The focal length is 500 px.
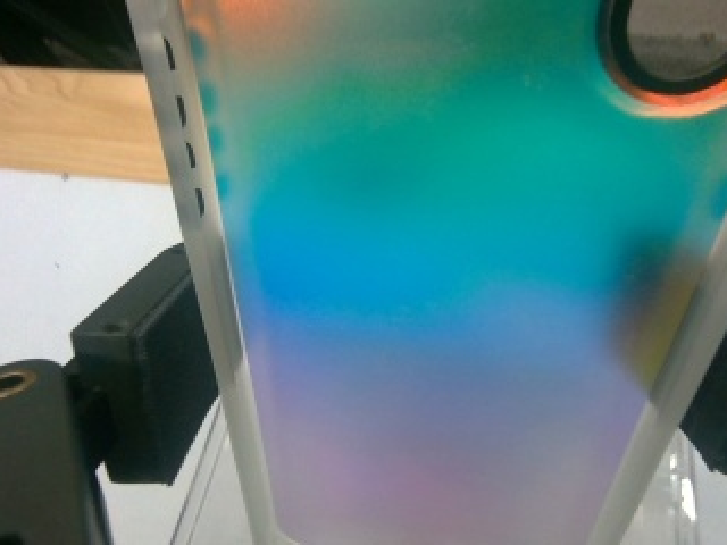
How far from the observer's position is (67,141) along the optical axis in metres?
0.31

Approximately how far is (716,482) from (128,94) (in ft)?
1.20

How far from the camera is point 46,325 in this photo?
0.728ft

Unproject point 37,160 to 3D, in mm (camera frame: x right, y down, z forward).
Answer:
(-198, -68, 308)

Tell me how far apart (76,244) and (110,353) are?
0.20 metres

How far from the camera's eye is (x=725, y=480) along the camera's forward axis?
0.15m

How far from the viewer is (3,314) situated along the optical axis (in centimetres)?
22.9

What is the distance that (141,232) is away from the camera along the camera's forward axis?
23.9cm

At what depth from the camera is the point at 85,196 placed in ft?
0.84

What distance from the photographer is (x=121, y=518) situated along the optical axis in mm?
176

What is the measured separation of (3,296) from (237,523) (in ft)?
0.52

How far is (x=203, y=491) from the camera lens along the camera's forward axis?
0.577 feet

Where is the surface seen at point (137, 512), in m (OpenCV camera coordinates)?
(-0.079, 0.084, 0.176)

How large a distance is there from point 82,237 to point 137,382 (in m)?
0.20

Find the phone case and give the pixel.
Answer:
[453, 298]
